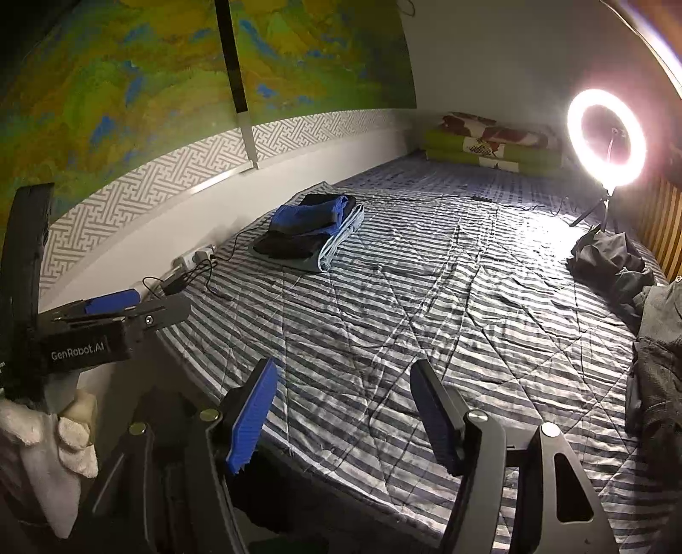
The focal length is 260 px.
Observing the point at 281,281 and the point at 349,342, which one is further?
the point at 281,281

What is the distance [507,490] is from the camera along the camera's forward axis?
0.177 meters

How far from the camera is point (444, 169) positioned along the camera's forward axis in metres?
1.205

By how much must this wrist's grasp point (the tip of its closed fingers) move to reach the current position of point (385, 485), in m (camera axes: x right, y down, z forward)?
(0.044, 0.164, 0.093)

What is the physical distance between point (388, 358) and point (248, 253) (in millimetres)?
537

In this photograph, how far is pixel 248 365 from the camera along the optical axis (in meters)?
0.394

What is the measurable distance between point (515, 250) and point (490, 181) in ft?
2.313

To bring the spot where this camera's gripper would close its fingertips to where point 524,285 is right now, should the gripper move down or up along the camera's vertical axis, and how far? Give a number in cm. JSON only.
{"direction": "up", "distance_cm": 5.6}

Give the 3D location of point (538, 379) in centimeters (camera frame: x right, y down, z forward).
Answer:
(26.8, 11.4, 27.2)

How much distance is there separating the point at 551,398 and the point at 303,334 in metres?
0.394

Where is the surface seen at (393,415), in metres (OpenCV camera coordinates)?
(0.062, 0.145, 0.290)

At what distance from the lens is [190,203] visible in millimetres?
687

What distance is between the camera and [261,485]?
232 mm

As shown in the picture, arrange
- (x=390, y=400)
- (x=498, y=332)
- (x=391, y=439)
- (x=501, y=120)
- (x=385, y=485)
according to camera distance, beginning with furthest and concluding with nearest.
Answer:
(x=501, y=120), (x=498, y=332), (x=390, y=400), (x=391, y=439), (x=385, y=485)

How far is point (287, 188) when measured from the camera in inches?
39.19

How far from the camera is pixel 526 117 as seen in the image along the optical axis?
43.59 inches

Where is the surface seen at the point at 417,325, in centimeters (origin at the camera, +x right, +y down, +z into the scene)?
(11.9, 4.8, 39.9)

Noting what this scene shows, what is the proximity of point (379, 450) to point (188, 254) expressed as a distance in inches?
29.60

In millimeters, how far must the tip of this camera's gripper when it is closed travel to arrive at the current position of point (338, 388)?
226

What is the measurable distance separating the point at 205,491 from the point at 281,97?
1066 mm

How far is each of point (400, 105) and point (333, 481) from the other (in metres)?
1.904

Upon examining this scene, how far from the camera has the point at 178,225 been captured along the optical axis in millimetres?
679

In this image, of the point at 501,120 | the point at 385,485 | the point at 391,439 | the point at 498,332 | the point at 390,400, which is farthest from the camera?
the point at 501,120

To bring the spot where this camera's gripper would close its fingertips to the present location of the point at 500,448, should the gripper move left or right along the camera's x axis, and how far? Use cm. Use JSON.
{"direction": "right", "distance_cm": 4.5}

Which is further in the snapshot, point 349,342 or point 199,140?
point 199,140

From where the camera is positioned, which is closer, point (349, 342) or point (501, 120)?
point (349, 342)

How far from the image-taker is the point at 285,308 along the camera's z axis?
0.496 metres
